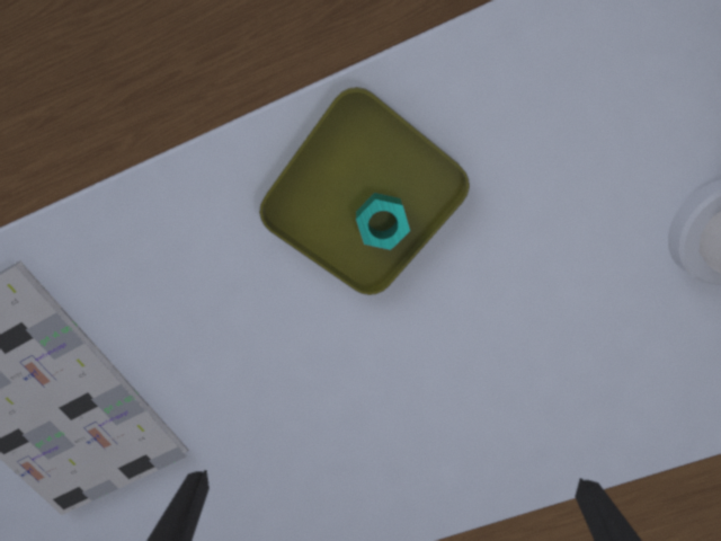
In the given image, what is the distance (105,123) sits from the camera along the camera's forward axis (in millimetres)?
1048

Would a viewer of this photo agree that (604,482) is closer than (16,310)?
No

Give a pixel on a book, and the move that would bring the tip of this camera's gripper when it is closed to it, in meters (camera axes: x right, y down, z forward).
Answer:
(69, 404), offset (-0.288, 0.074, 0.370)

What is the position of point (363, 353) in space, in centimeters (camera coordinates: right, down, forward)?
(0.3, 7.8, 49.7)

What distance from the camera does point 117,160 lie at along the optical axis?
1.078m

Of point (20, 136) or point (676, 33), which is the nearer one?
point (676, 33)

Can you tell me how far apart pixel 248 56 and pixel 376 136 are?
69.9 centimetres

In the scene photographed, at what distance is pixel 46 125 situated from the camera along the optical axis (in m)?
1.048

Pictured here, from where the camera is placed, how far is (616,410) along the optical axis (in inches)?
20.76

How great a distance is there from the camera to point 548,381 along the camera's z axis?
20.16 inches

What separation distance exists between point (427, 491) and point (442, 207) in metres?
0.320

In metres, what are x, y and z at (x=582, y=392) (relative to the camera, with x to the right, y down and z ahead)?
(0.219, 0.120, 0.518)

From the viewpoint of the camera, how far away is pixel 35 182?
3.590 ft

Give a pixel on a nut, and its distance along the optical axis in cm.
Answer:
(386, 234), 43.3 cm

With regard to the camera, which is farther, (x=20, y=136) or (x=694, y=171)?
(x=20, y=136)

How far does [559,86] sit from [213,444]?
0.461 meters

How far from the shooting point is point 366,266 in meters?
0.457

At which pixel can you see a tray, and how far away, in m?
(347, 176), 0.425 m

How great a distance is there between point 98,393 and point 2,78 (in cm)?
83.1

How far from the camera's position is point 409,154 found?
1.372 feet
